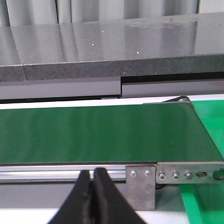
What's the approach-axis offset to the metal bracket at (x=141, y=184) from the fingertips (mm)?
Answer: 154 mm
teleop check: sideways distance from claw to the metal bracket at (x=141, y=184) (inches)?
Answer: right: 2.2 in
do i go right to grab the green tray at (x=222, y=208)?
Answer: yes
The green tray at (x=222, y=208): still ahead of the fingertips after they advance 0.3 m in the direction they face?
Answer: no
